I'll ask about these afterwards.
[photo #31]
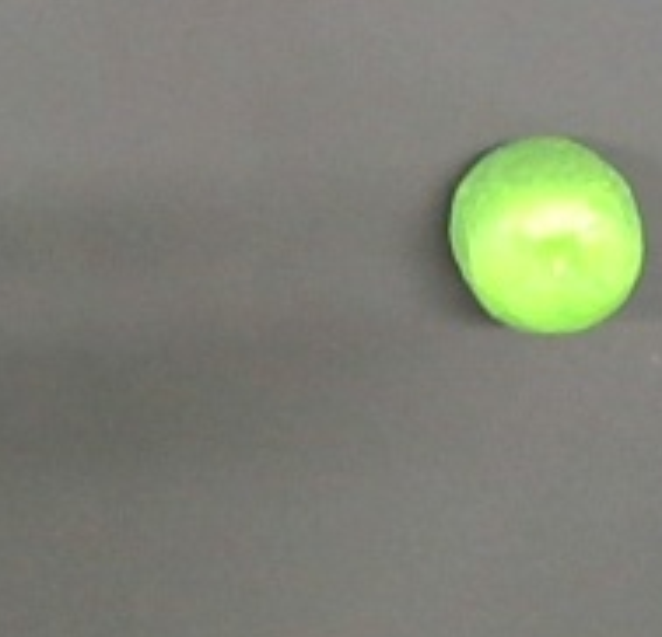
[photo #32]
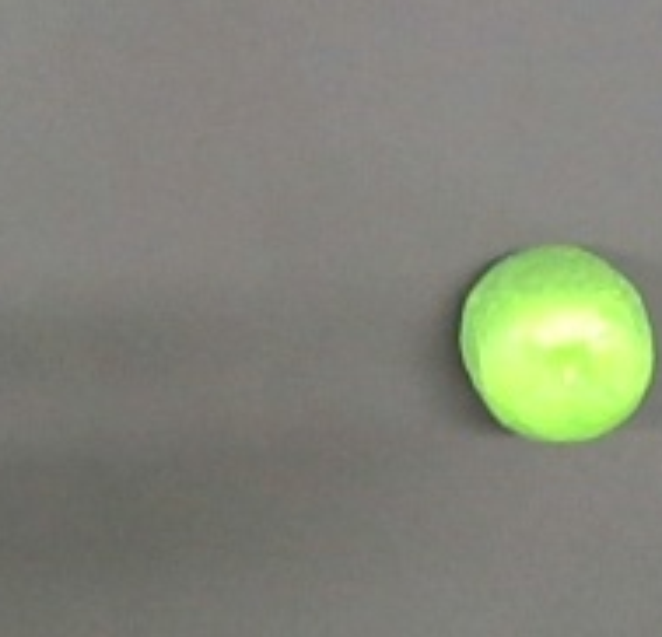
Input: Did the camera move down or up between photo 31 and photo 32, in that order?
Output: Up
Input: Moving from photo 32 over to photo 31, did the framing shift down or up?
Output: Down
